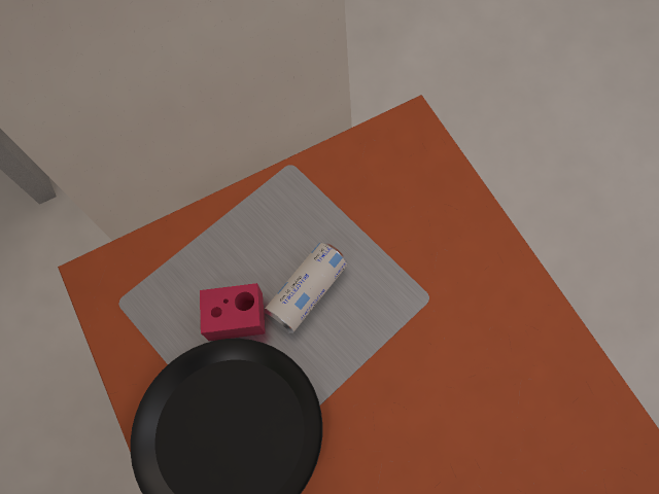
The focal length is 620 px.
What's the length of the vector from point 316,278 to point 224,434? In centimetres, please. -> 24
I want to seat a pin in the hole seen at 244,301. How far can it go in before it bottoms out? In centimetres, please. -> 4
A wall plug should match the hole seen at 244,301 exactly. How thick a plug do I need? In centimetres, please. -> 3
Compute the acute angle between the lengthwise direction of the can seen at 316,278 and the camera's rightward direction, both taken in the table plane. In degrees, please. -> 52
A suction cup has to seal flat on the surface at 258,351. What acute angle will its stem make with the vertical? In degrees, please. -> 34
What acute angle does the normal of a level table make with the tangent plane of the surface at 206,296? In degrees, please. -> 90
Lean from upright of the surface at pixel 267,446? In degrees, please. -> 90
